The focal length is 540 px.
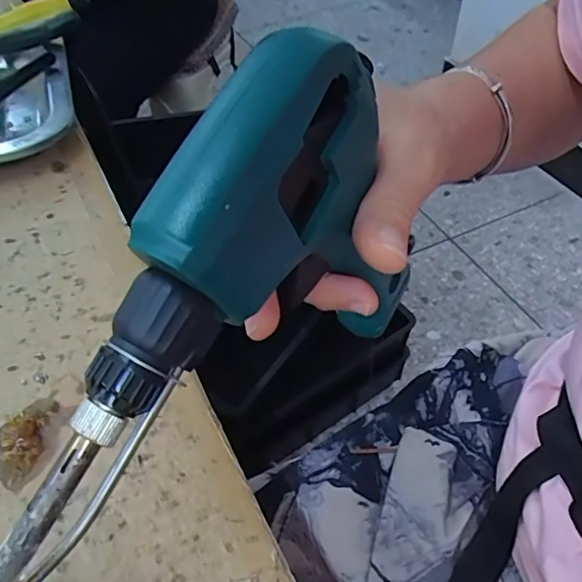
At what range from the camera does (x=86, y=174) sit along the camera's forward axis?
0.34 m

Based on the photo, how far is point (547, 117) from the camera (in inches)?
12.69

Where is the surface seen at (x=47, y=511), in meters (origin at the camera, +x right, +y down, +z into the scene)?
(-0.060, 0.055, 0.130)

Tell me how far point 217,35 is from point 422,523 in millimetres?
1167

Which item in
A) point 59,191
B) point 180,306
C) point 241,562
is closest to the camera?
point 180,306

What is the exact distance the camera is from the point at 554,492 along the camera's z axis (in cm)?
29.7

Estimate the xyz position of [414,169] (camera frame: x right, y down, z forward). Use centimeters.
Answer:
(4.4, -4.3, 20.0)

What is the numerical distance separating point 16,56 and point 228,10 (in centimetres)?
98.6

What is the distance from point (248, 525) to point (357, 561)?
0.19 metres

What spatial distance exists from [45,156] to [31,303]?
120 millimetres

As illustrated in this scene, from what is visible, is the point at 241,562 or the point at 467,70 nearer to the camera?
the point at 241,562

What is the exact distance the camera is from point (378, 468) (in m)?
0.38

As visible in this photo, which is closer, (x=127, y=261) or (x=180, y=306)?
(x=180, y=306)

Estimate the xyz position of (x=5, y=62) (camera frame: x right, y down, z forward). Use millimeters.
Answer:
(-224, -179, 431)

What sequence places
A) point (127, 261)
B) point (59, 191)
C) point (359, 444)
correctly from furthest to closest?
1. point (359, 444)
2. point (59, 191)
3. point (127, 261)

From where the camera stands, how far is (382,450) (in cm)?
39.2

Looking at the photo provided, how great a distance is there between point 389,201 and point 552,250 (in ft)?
4.53

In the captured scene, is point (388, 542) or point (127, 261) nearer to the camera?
point (127, 261)

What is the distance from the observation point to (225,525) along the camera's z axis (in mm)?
189

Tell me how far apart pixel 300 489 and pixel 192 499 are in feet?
0.67

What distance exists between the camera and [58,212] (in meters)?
0.31

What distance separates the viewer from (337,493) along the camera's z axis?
36.9 cm

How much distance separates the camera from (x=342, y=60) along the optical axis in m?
0.15
